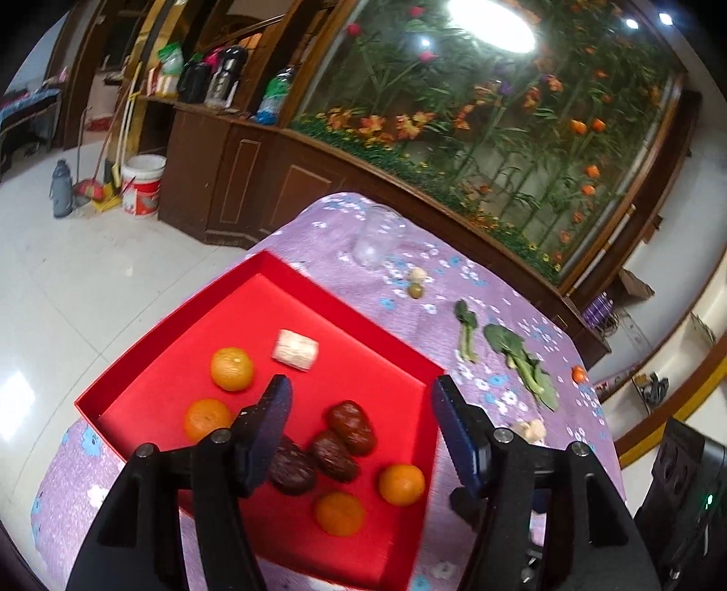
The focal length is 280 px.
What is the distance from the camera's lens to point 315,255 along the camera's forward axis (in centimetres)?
38.4

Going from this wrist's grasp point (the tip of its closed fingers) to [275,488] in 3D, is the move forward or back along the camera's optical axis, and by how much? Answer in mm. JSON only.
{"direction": "forward", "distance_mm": 22}

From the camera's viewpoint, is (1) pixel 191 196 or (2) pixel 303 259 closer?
(2) pixel 303 259

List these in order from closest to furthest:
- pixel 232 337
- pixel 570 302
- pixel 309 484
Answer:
1. pixel 309 484
2. pixel 232 337
3. pixel 570 302

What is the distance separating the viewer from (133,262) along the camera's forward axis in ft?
3.468

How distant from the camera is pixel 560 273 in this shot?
1.339 m

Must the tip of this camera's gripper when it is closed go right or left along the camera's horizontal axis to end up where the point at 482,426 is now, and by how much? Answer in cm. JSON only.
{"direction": "right", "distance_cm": 4.0}

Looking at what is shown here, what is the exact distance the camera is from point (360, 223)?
1.788ft

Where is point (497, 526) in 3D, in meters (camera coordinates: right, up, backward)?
(0.030, -0.049, -0.042)

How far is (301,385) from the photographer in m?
0.226

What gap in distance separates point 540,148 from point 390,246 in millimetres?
1270

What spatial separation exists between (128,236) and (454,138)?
5.934 ft

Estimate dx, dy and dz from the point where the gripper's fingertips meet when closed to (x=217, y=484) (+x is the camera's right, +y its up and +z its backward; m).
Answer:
(-0.037, -0.011, 0.076)

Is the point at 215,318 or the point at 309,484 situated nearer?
the point at 309,484

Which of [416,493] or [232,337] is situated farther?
[232,337]

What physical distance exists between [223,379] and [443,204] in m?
1.330

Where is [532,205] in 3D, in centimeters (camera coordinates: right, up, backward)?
(91.1, 54.1, -123.0)

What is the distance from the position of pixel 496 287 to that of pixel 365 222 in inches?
18.12

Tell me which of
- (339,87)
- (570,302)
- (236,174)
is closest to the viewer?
(339,87)

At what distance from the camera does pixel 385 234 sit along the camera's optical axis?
402 mm

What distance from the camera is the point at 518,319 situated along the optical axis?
617 mm

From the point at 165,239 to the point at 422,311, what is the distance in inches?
60.11

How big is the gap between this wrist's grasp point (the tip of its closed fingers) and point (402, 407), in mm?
156

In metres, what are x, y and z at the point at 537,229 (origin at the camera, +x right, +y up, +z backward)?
(0.973, 0.426, -1.291)

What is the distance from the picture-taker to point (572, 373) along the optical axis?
1.837 feet

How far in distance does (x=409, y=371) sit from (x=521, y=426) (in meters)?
0.173

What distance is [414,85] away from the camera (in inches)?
38.68
